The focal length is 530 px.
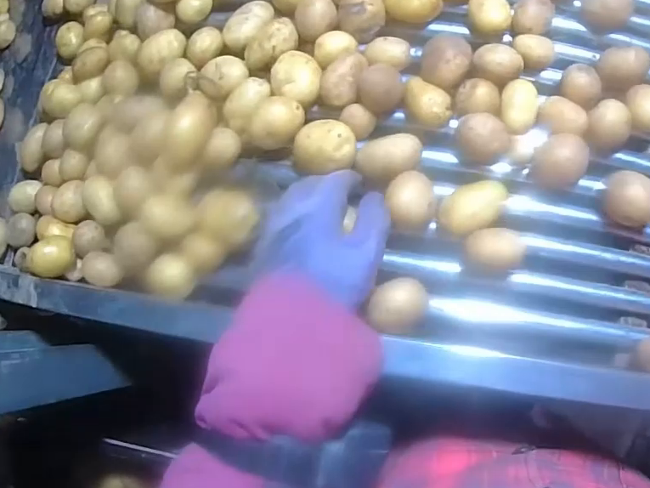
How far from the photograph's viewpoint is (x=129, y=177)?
430 mm

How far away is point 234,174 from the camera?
44.3cm

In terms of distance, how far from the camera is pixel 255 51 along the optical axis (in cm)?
44.1

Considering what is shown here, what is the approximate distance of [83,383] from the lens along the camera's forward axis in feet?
1.467

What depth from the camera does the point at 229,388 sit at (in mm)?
277

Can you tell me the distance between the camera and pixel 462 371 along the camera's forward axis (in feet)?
1.118

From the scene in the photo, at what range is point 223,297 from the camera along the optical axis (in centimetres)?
41.5
